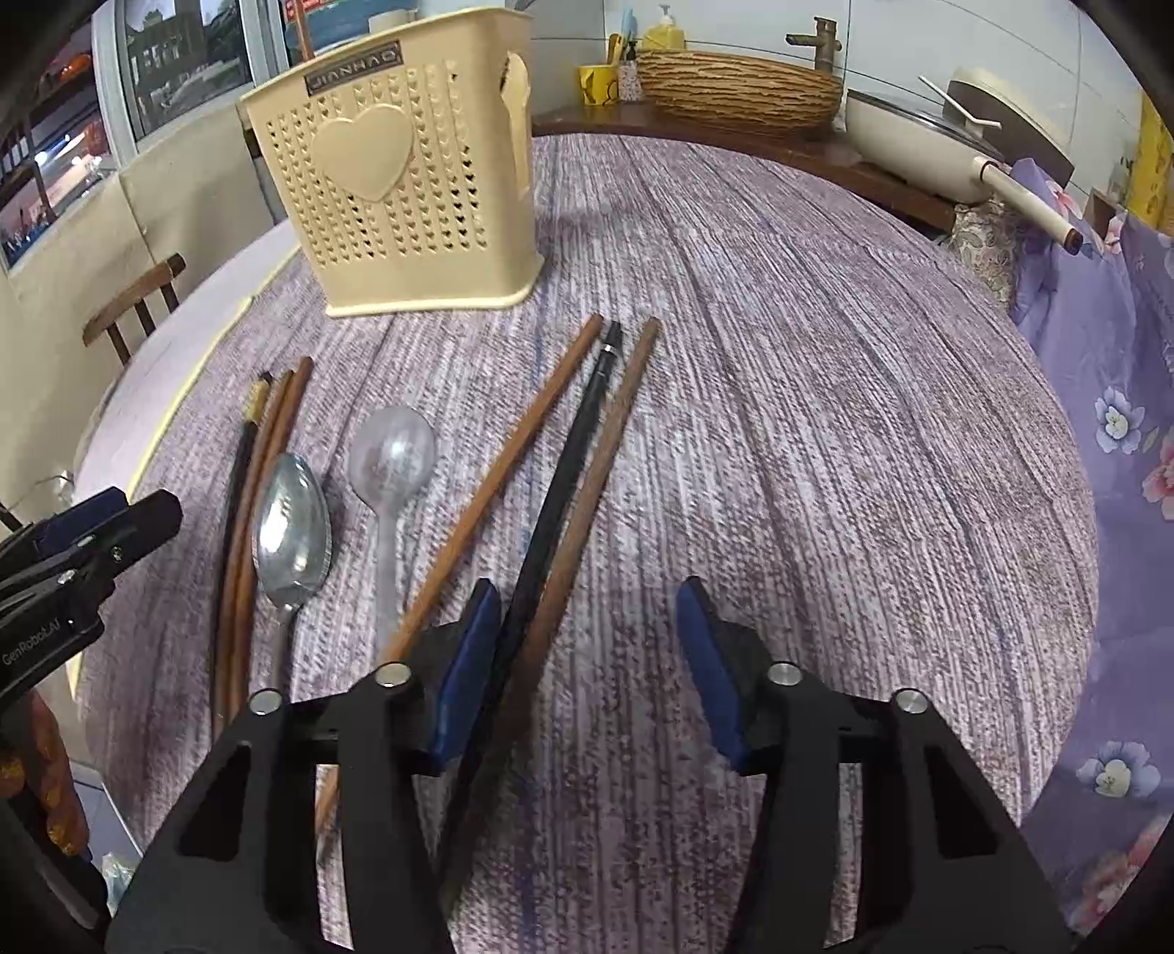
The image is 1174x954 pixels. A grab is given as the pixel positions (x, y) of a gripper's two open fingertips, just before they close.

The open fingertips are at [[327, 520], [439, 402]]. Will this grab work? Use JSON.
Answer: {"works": false, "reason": "blocked"}

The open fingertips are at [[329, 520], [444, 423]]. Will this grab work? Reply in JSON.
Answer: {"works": false, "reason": "blocked"}

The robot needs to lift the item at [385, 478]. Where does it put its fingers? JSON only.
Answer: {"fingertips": [[338, 443], [464, 484]]}

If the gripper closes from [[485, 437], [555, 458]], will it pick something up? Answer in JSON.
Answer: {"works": true}

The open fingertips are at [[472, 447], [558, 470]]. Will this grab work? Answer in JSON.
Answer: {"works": true}

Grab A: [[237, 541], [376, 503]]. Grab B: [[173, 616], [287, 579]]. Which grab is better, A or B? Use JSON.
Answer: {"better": "A", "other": "finger_hits_object"}

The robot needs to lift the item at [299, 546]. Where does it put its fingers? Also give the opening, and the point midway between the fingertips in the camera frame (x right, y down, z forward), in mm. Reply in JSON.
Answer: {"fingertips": [[250, 536], [359, 529]], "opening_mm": 53, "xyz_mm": [-104, 22, 139]}

